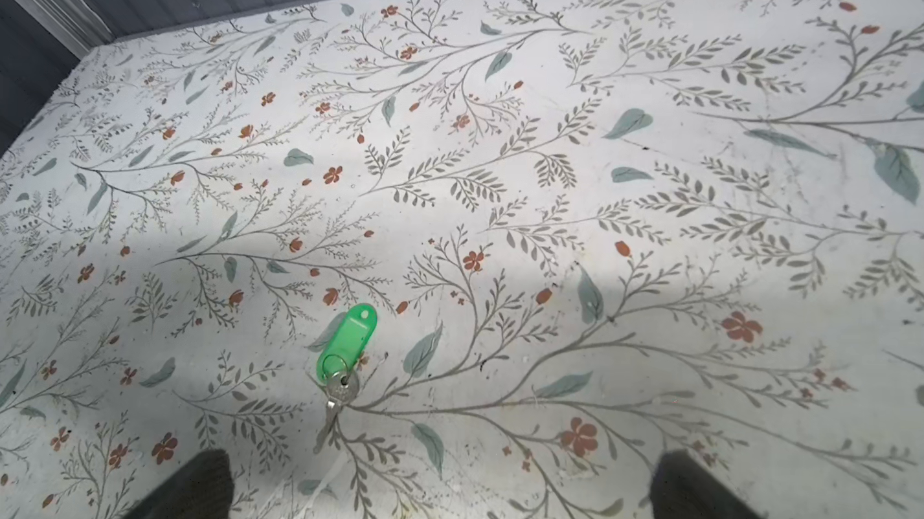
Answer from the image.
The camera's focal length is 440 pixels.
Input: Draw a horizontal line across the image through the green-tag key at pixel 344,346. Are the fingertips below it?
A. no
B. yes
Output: B
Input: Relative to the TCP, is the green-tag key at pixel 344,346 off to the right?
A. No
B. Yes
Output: A
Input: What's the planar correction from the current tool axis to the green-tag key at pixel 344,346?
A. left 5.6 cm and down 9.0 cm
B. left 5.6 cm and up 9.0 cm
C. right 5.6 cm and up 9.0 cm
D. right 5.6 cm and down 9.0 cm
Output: A
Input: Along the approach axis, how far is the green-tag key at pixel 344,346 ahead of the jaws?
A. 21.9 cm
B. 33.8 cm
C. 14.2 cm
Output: C
